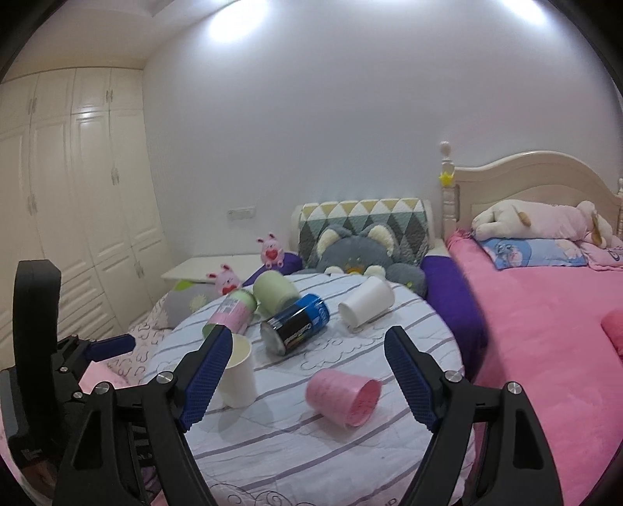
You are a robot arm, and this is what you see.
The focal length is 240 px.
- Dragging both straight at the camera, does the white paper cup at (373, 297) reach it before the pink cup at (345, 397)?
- no
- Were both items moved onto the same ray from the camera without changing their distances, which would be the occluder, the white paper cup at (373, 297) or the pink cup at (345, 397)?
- the pink cup
